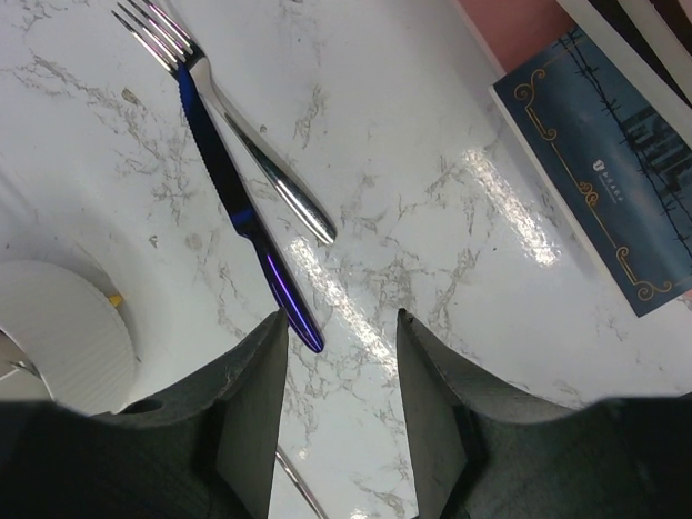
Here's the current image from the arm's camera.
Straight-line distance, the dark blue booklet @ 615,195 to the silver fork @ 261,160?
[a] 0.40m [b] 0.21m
b

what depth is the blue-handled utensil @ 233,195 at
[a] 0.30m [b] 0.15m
a

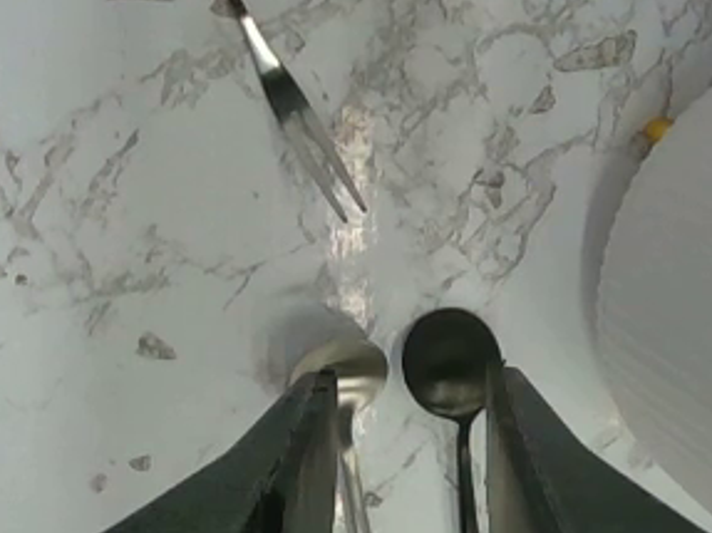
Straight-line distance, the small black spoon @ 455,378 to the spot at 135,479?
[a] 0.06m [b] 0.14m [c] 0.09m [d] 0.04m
c

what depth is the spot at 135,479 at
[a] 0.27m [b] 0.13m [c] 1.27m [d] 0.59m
a

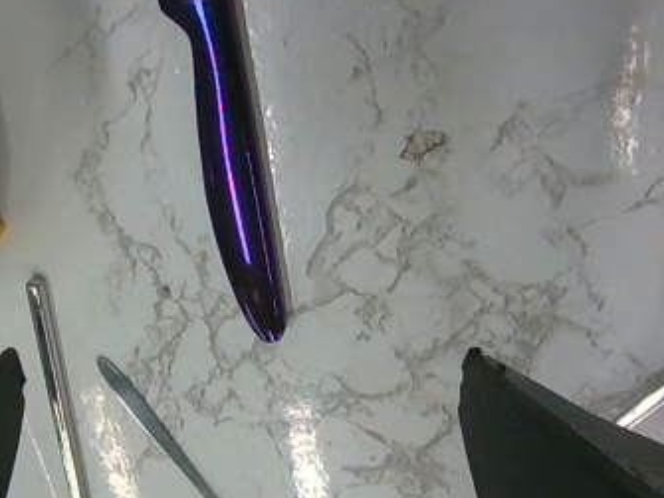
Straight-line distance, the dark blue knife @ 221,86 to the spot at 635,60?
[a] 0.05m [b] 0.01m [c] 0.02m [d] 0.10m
d

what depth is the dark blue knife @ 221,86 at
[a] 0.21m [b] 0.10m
a

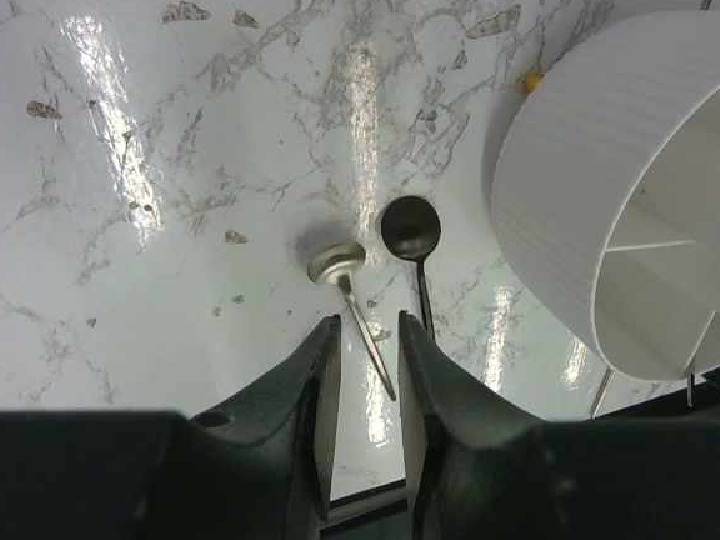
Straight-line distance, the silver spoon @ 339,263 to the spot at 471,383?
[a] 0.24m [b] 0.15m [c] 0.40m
b

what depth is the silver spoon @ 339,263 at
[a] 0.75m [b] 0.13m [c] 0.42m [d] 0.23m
d

